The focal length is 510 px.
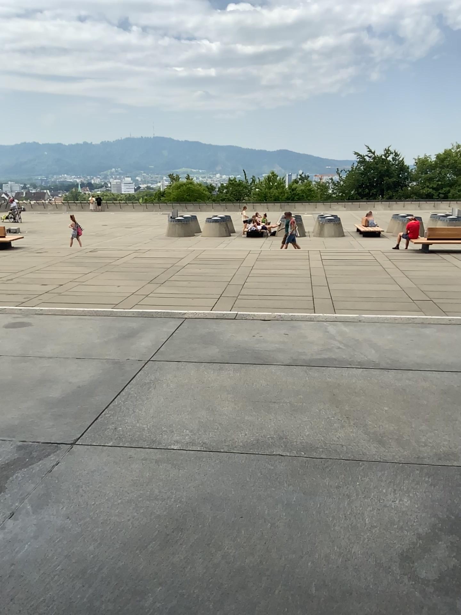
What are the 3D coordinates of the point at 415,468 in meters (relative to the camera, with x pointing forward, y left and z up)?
(2.48, -0.89, -0.79)

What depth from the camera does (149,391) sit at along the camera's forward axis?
136 inches

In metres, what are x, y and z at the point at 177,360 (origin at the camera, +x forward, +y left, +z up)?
(4.07, 0.43, -0.43)

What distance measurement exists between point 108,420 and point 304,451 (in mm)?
1163

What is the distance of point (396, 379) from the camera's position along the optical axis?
3646mm

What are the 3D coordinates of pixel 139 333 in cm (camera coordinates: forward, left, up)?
(481, 87, -27)

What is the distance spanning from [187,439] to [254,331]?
222 cm

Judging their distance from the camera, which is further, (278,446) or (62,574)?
(278,446)

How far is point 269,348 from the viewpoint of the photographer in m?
4.38

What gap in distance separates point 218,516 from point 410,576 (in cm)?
76

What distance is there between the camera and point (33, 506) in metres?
2.21

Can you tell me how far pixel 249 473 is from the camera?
244 centimetres

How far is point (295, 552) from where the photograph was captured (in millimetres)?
1905

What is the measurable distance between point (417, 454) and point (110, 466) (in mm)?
1551

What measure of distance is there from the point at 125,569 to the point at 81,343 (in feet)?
9.29

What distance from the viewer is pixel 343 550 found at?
1917 mm

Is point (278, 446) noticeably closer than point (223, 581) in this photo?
No

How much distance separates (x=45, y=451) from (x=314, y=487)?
1.38 metres

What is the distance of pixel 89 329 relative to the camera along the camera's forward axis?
4887 mm

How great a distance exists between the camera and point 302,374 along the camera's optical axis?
12.3 ft
